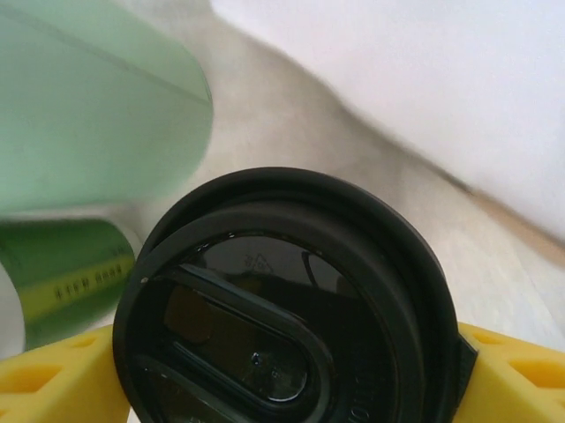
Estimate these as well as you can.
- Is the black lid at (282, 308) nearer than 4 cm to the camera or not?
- no
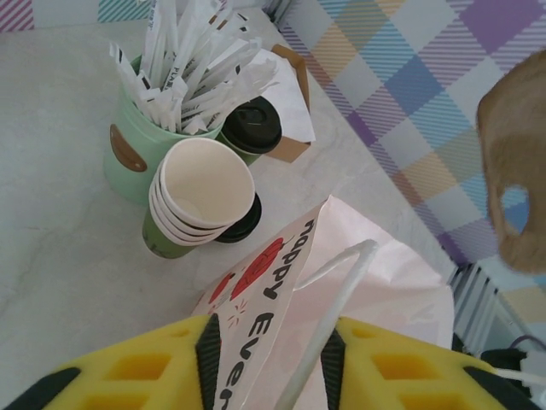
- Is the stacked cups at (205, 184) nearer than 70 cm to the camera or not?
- yes
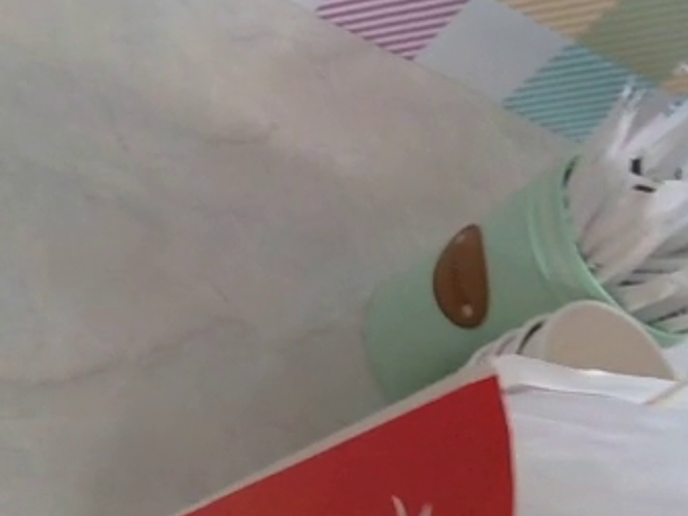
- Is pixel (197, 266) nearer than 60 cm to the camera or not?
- yes
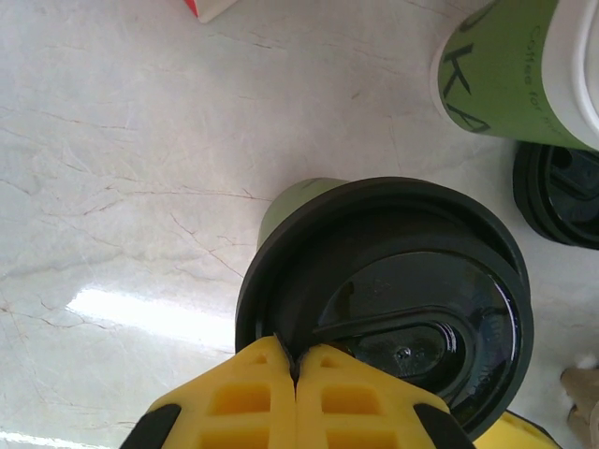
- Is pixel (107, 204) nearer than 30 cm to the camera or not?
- yes
